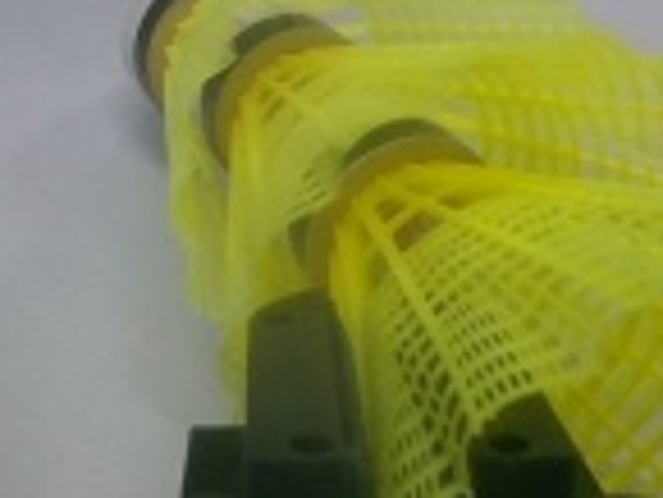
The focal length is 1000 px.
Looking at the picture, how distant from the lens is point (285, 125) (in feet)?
0.470

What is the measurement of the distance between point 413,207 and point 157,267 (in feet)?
0.203

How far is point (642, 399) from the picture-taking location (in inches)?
5.44

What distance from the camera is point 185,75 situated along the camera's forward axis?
174mm

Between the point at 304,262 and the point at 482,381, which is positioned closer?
the point at 482,381

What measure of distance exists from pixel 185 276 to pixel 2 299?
0.102 ft

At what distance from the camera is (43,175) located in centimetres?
18.1

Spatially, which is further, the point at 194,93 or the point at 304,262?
the point at 194,93

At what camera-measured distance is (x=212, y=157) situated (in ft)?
0.533

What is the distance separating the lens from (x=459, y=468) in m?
0.079

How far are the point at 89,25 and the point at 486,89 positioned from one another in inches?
3.93

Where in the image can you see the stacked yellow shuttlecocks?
(546, 258)

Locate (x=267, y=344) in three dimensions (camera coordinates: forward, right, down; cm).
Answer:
(9.6, -0.6, 0.9)

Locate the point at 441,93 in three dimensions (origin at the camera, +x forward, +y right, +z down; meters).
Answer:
(0.148, 0.016, -0.022)

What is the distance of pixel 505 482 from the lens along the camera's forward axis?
0.077m

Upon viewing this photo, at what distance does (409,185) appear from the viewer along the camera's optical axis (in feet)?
0.399

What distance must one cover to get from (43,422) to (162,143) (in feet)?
0.200

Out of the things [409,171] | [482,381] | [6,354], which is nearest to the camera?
[482,381]
